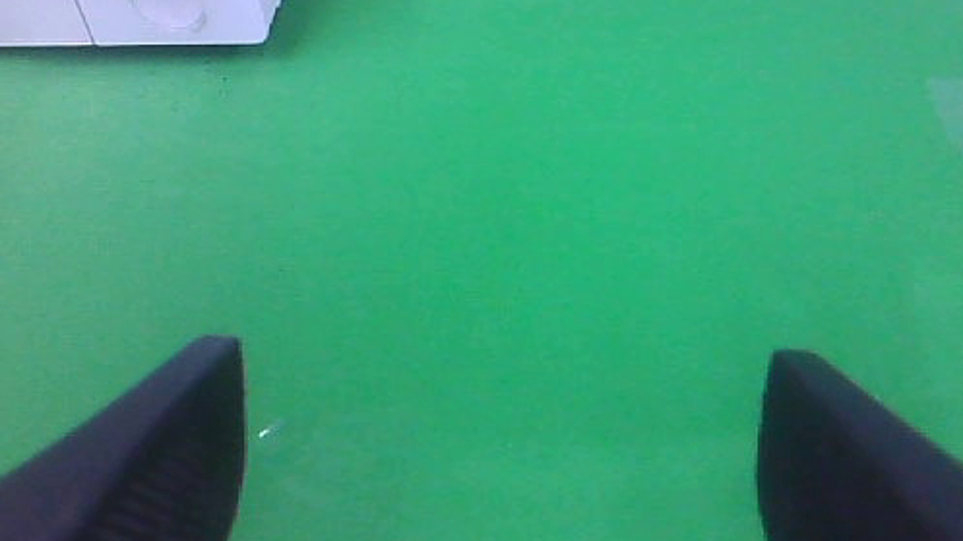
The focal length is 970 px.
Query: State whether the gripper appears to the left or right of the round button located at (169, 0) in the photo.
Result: Right.
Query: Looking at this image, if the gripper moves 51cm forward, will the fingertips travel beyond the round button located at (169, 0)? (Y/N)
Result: Y.
